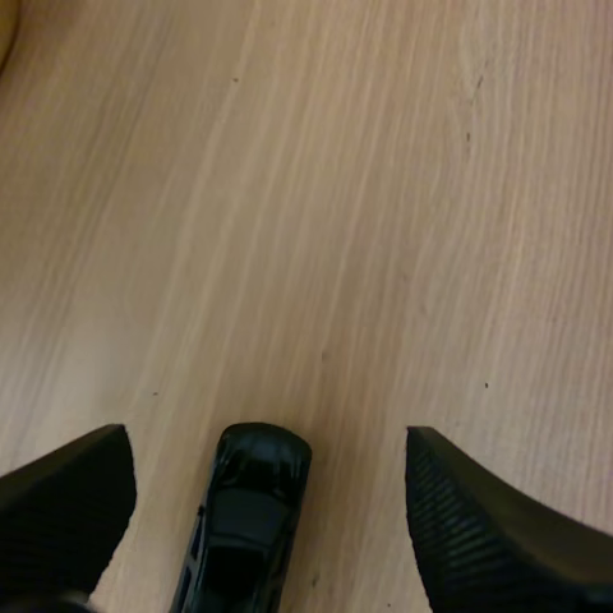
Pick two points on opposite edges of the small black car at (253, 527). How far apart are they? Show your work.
Actual span ≈ 2.7 cm
Edges: (198, 512), (293, 538)
Span in the image = √((293 - 198)² + (538 - 512)²) = 98 px
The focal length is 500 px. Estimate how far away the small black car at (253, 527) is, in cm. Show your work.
Depth = focal length · actual span / span in the image = 500 · 2.7 / 98 = 13.8 cm
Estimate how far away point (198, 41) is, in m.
0.178
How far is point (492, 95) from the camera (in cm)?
17.8
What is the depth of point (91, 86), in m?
0.173
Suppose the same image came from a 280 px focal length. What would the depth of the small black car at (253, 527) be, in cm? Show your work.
Depth = focal length · actual span / span in the image = 280 · 2.7 / 98 = 7.7 cm
